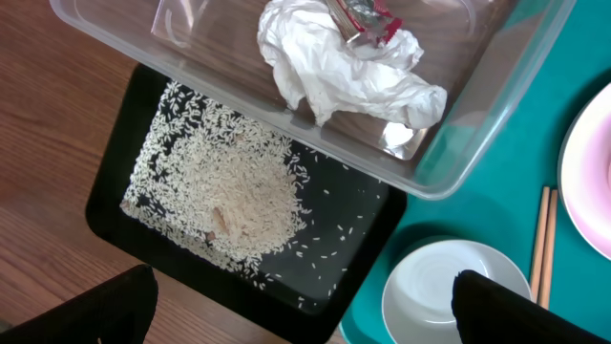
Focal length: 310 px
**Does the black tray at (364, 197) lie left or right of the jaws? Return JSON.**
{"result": "right"}

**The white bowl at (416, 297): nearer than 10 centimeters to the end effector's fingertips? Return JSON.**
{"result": false}

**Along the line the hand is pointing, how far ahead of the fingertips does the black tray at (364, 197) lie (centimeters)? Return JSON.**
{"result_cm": 19.1}

